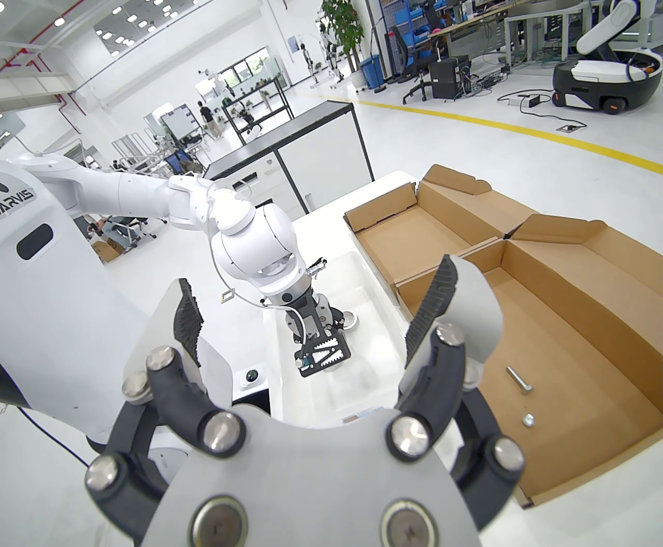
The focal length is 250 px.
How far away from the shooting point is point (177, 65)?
494.3 centimetres

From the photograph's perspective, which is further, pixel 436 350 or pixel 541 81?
pixel 541 81

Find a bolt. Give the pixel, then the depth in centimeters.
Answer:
(517,379), 32.7 centimeters

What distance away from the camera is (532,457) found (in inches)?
10.56

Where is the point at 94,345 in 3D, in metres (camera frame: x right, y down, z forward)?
(-0.330, 0.119, 0.358)

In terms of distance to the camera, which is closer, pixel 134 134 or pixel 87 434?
pixel 87 434

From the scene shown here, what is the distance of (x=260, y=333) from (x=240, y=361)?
186 mm

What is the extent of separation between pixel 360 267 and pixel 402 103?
3945mm

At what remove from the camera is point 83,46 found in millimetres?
4521

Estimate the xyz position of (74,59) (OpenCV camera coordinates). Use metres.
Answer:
(-4.933, -4.188, 4.595)

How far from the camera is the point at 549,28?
8.882 feet

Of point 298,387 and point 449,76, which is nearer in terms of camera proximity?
point 298,387

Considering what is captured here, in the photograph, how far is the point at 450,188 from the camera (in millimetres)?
700

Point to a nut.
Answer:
[528,419]

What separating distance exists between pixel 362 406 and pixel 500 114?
307.5 cm

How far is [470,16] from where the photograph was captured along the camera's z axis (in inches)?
111.24

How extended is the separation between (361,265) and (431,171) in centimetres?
34.1

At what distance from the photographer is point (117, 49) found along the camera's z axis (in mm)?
4679

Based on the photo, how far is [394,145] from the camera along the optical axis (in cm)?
275.4
